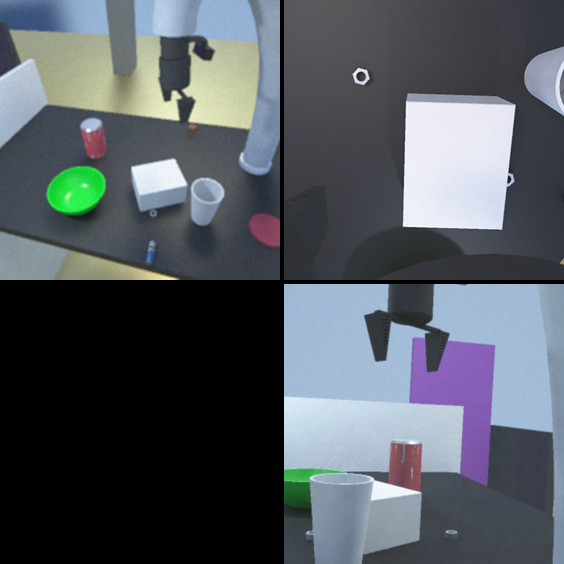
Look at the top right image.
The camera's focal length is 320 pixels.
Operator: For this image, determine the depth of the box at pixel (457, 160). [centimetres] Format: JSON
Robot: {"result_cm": 30.4}
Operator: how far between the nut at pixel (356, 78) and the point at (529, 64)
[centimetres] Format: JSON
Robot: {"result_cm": 18.6}
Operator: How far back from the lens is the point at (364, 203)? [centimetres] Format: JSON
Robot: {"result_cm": 38.8}
